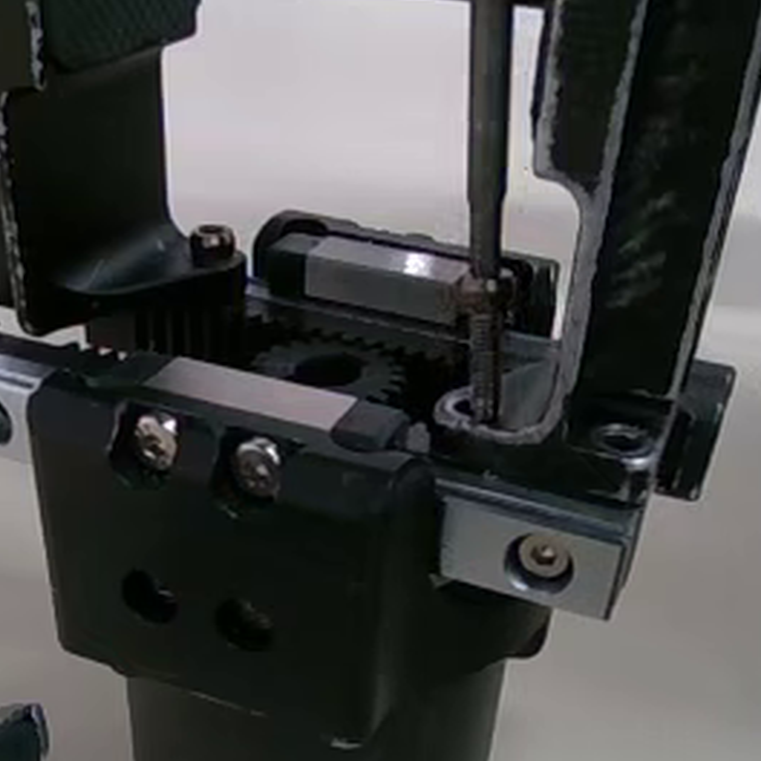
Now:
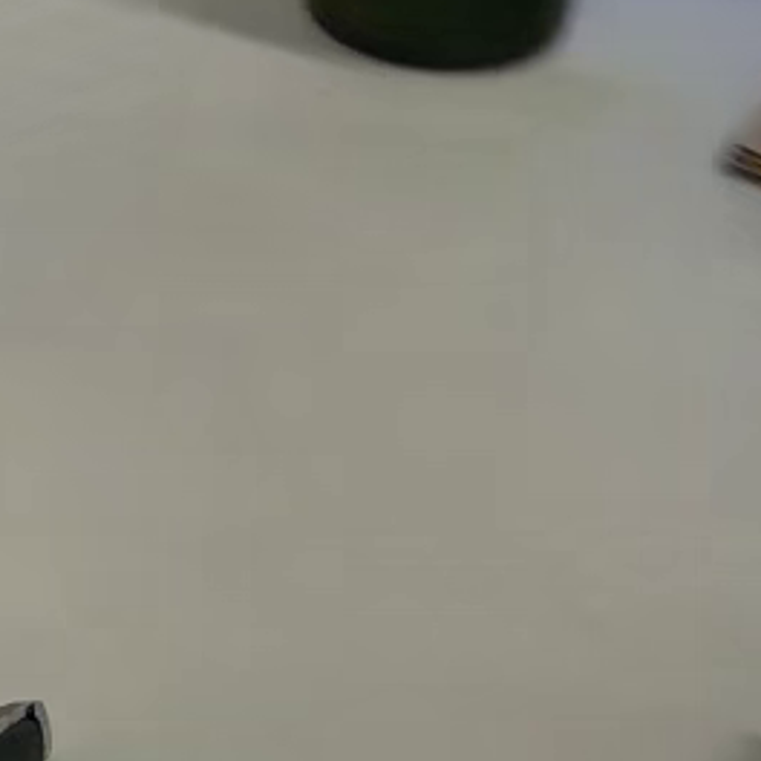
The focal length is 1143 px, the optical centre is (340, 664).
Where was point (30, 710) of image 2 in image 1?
on the gripper
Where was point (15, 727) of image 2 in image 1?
on the gripper
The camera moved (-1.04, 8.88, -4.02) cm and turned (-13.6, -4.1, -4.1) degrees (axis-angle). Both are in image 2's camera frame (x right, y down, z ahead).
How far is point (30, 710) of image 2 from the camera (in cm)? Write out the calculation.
Match in image 1: it moves with the camera, so can't triangulate
Depth by eye ≈ 10.4 cm
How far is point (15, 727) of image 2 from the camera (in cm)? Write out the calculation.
Match in image 1: it moves with the camera, so can't triangulate
Depth by eye ≈ 9.8 cm
